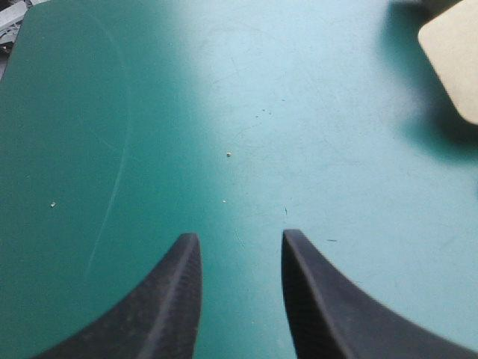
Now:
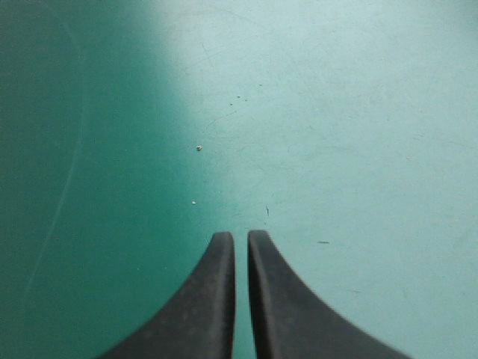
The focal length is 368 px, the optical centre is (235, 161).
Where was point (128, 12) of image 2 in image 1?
[165, 24]
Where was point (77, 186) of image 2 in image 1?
[125, 182]
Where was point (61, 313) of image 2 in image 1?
[117, 286]
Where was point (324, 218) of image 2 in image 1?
[334, 220]
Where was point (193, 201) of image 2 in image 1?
[224, 200]
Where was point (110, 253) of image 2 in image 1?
[155, 239]
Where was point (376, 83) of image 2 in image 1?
[385, 103]
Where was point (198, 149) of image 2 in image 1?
[228, 156]
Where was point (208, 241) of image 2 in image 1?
[236, 235]
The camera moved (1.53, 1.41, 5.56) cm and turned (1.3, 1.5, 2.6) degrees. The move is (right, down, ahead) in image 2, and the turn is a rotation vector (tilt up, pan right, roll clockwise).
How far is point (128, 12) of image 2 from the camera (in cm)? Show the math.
Match in image 1: (165, 24)
Lens distortion: small
Without the rotation = (165, 24) rotated by (-1.3, -1.5, -2.6) degrees = (150, 36)
Disparity in y = 36 - 12 = 24 px
Pixels from centre = 36 - 161 = -125 px
Depth = (focal length * move down - pixels from centre * move ahead) / disparity = (368 * 1.41 - (-125) * 5.56) / 24 = (518.88 - (-695)) / 24 = 1213.88 / 24 = 50.6 cm
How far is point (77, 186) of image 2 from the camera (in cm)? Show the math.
Match in image 1: (125, 182)
Lens distortion: small
Without the rotation = (125, 182) rotated by (-1.3, -1.5, -2.6) degrees = (115, 196)
Disparity in x = 115 - 77 = 38 px
Pixels from centre = 115 - 235 = -120 px
Depth = (focal length * move right - pixels from centre * move ahead) / disparity = (368 * 1.53 - (-120) * 5.56) / 38 = (563.04 - (-667.2)) / 38 = 1230.24 / 38 = 32.4 cm
